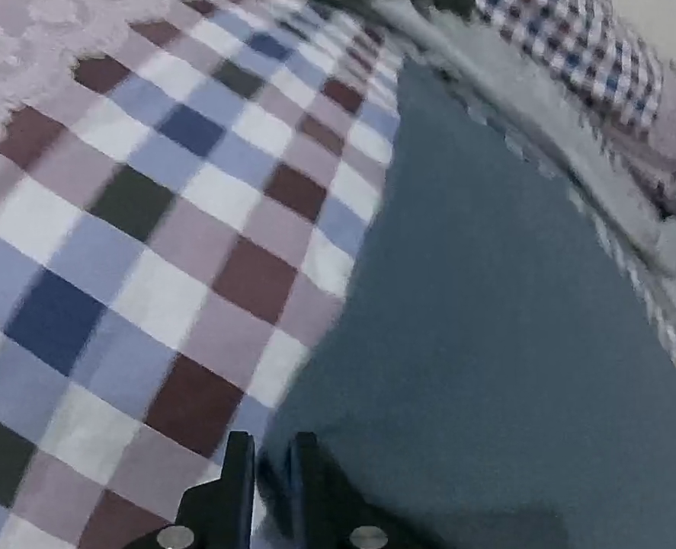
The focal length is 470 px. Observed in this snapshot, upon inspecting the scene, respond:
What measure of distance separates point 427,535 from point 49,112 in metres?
0.201

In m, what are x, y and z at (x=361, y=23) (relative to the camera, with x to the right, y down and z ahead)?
(0.029, -0.232, 0.390)

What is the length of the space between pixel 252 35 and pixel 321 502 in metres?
0.243

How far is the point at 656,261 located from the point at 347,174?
22.77 inches

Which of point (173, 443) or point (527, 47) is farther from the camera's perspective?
point (527, 47)

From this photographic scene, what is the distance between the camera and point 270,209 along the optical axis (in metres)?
0.175

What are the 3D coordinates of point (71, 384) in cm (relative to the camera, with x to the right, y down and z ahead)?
(-7.4, 3.0, 11.3)

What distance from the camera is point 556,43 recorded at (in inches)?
29.80

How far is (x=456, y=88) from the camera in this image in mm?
413

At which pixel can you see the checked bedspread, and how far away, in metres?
[93,286], 0.126 metres

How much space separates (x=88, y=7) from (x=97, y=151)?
3.86 inches

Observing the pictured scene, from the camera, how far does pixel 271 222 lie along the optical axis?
0.172 m

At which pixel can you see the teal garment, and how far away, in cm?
[504,347], 20.4 cm

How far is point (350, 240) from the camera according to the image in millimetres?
192

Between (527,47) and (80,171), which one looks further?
(527,47)

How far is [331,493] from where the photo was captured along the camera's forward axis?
0.284 feet

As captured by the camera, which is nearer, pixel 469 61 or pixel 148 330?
pixel 148 330

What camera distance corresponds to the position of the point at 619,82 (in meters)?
0.765

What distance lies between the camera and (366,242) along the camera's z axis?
0.647 ft
